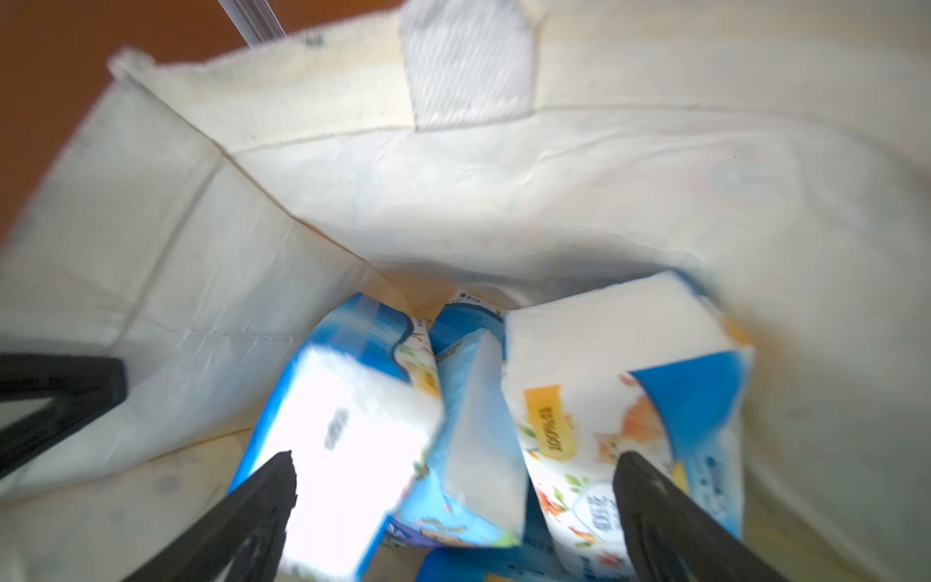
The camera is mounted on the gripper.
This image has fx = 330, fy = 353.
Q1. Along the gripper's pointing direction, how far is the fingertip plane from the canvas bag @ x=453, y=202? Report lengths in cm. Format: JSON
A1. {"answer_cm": 8.1}

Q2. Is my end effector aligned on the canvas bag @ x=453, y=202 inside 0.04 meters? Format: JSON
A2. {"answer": false}

